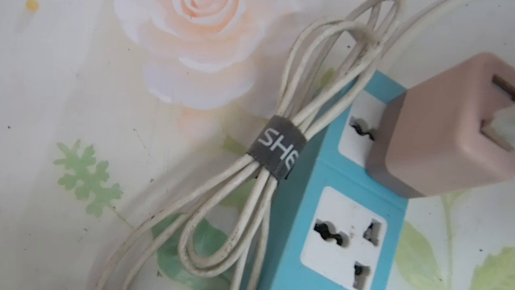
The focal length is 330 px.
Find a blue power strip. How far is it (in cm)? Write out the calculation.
Position in the image: (337, 215)
Edges: (268, 246), (387, 277)
Size in the image = √((387 - 268)² + (277 - 246)²) = 123 px
Actual size ≈ 5.3 cm
Depth = focal length · actual size / size in the image = 330 · 5.3 / 123 = 14.2 cm
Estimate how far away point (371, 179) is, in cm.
14.8
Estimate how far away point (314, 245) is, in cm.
13.4
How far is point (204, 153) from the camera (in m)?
0.16
